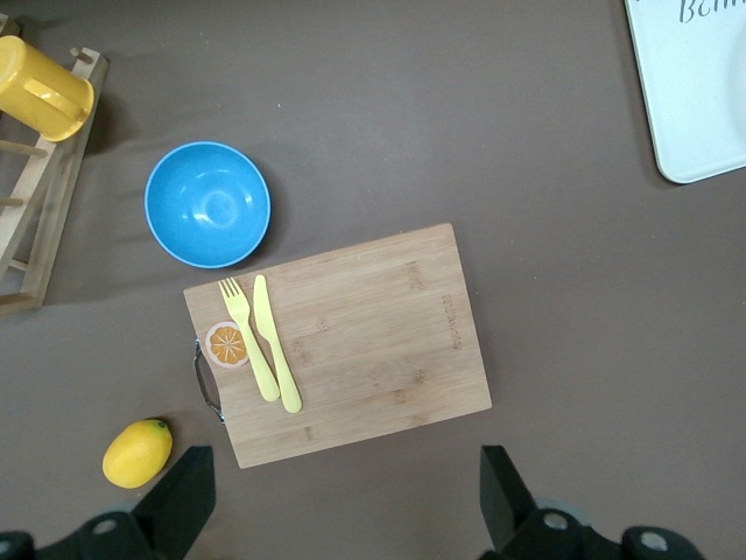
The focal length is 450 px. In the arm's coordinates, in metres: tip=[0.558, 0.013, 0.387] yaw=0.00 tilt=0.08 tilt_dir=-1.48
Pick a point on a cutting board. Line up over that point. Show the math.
Cutting board: at (374, 317)
Where the gripper would land: (365, 284)
Offset right in the picture ≈ 0.009 m
Offset up in the picture ≈ -0.041 m
Picture right, in the arm's axes = (cos(yaw), sin(yaw)) = (cos(0.00), sin(0.00)) = (1.000, 0.000)
Picture up, in the arm's axes = (-sin(yaw), cos(yaw)) = (0.000, 1.000)
Move = offset right * picture right + offset up * picture up = 0.009 * (1.000, 0.000) + (-0.041) * (0.000, 1.000) = (0.009, -0.041) m
Target = tip + move = (0.558, 0.013) + (0.009, -0.041) = (0.567, -0.028) m
Distance to move = sqrt(0.009^2 + (-0.041)^2) = 0.042 m
Lined up already (within 0.02 m)? 0.042 >= 0.02, so no
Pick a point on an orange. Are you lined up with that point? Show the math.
Orange: at (226, 349)
Where the gripper would land: (365, 284)
Offset right in the picture ≈ -0.169 m
Offset up in the picture ≈ -0.075 m
Picture right, in the arm's axes = (cos(yaw), sin(yaw)) = (cos(0.00), sin(0.00)) = (1.000, 0.000)
Picture up, in the arm's axes = (-sin(yaw), cos(yaw)) = (0.000, 1.000)
Move = offset right * picture right + offset up * picture up = -0.169 * (1.000, 0.000) + (-0.075) * (0.000, 1.000) = (-0.169, -0.075) m
Target = tip + move = (0.558, 0.013) + (-0.169, -0.075) = (0.389, -0.062) m
Distance to move = sqrt((-0.169)^2 + (-0.075)^2) = 0.185 m
Lined up (within 0.02 m)? 0.185 >= 0.02, so no
